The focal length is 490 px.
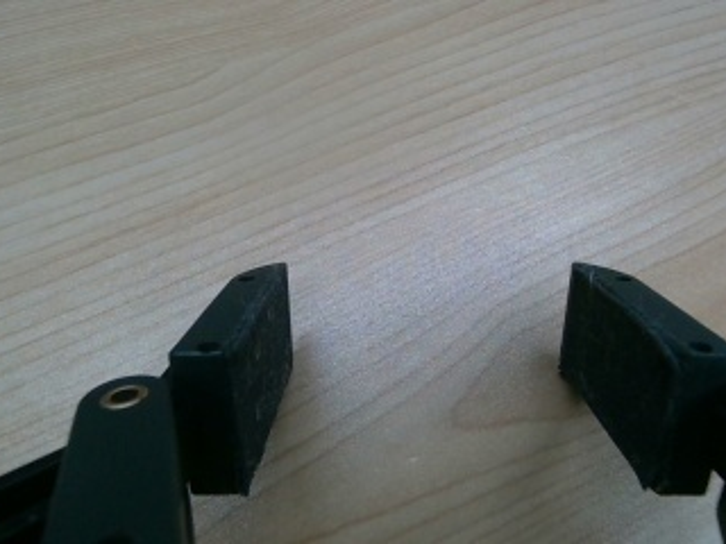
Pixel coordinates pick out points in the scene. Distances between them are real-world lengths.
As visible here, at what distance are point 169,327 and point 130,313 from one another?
0.01 meters

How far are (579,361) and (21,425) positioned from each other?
114 millimetres

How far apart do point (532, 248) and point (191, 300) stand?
0.08 m

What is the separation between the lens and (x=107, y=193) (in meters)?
0.14

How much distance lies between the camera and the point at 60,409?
0.351ft

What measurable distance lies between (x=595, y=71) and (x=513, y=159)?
49 millimetres

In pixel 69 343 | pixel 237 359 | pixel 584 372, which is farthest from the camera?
pixel 69 343

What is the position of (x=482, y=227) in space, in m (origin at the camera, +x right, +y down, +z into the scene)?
(0.031, -0.011, 0.126)

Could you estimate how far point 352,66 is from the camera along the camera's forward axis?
159 millimetres

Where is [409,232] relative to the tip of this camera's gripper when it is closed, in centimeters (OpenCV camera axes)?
(-0.1, -1.8, 1.3)

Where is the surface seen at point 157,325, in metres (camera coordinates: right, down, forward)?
(-0.048, 0.012, 0.116)

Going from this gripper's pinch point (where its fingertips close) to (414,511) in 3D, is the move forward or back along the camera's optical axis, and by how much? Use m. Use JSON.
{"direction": "back", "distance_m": 0.019}

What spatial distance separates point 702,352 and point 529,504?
0.05 meters

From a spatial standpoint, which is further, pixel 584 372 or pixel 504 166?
pixel 504 166

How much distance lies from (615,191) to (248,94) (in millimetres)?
112

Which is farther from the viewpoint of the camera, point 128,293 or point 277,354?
point 128,293

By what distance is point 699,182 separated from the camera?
130 millimetres

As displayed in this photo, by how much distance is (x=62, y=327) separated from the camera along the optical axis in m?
0.12

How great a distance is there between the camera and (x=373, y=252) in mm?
123

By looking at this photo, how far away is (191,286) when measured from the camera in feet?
0.40

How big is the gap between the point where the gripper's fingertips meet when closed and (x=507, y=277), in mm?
23

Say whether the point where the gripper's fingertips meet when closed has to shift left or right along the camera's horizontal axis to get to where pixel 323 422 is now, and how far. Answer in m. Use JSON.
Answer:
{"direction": "left", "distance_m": 0.022}

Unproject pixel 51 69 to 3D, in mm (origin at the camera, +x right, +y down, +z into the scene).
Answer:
(-102, -66, 163)

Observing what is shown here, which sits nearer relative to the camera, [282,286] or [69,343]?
[282,286]

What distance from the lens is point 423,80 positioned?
0.15 metres

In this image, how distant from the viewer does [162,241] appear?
0.419 feet

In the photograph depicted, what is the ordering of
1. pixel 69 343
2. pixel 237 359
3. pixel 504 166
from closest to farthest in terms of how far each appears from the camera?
pixel 237 359, pixel 69 343, pixel 504 166
